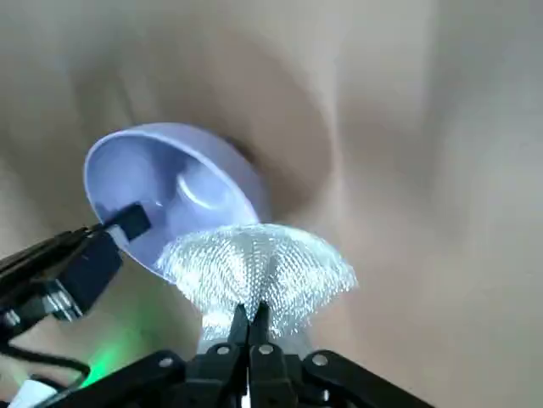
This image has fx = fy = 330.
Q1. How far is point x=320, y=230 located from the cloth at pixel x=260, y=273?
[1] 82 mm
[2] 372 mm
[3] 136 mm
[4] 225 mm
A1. 3

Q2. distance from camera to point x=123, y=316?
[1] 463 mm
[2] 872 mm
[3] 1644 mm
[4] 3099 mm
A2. 1

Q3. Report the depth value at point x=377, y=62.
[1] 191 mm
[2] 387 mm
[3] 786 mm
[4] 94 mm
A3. 1

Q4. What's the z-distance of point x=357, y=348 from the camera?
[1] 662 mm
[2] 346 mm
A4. 2

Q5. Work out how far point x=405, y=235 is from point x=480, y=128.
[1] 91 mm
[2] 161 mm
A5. 1

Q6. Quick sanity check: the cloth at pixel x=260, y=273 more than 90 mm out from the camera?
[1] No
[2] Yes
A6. 2

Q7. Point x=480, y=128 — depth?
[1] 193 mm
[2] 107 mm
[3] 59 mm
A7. 1

